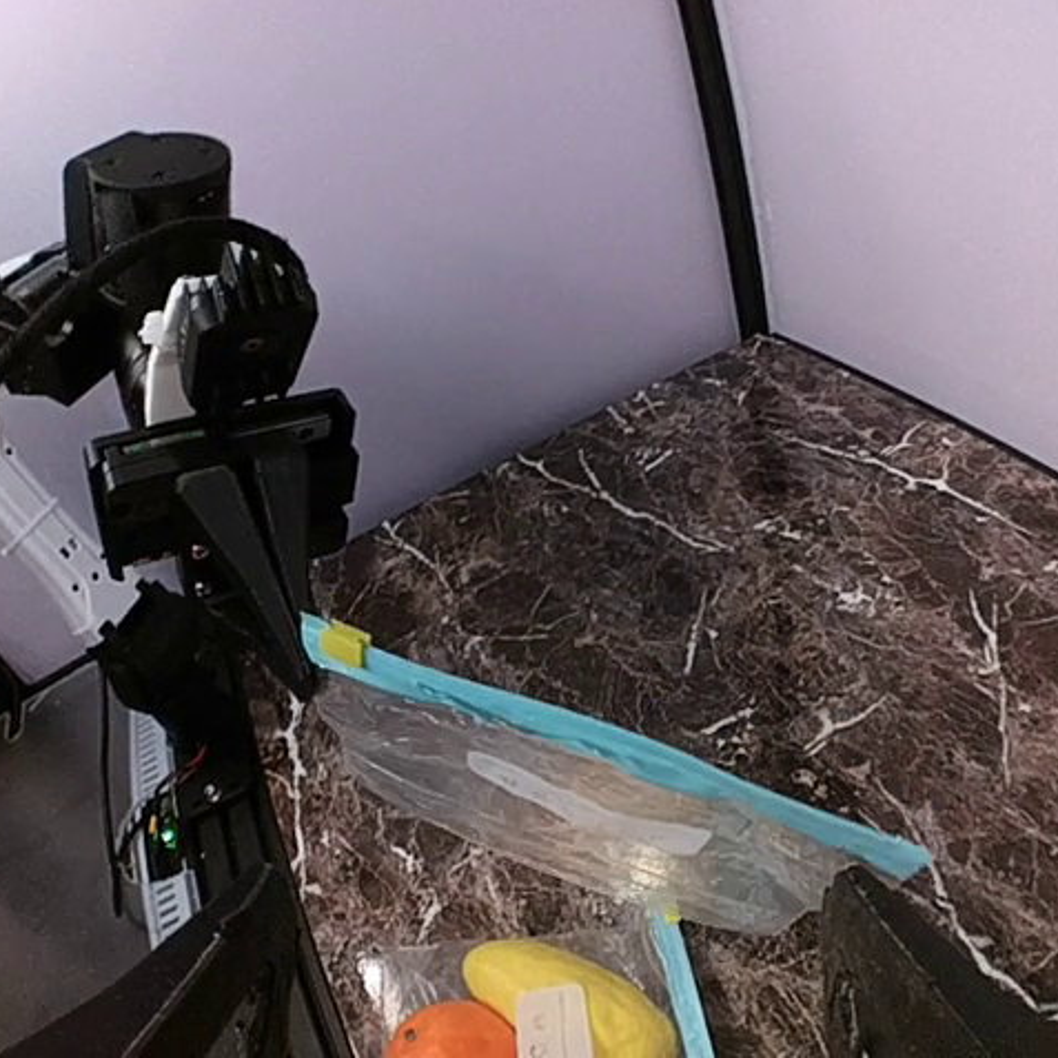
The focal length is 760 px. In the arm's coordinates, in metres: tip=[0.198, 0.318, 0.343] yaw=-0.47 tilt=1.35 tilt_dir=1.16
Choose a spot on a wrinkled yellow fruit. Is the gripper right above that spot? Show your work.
Wrinkled yellow fruit: at (504, 968)
Where the gripper would land: below the image
Gap right in the image ≈ -0.096 m
Gap up in the image ≈ 0.089 m
Image right, in the arm's axes = (cos(yaw), sin(yaw)) = (cos(-0.47), sin(-0.47)) = (0.892, -0.453)
Image up, in the arm's axes = (-sin(yaw), cos(yaw)) = (0.453, 0.892)
Move = gap right × image right + gap up × image up = -0.096 × (0.892, -0.453) + 0.089 × (0.453, 0.892) = (-0.045, 0.123) m
Goal = tip + move = (0.198, 0.318) + (-0.045, 0.123) = (0.153, 0.441) m
Length of the move = √((-0.045)² + 0.123²) = 0.131 m
Lined up (within 0.02 m)? 0.131 ≥ 0.02, so no
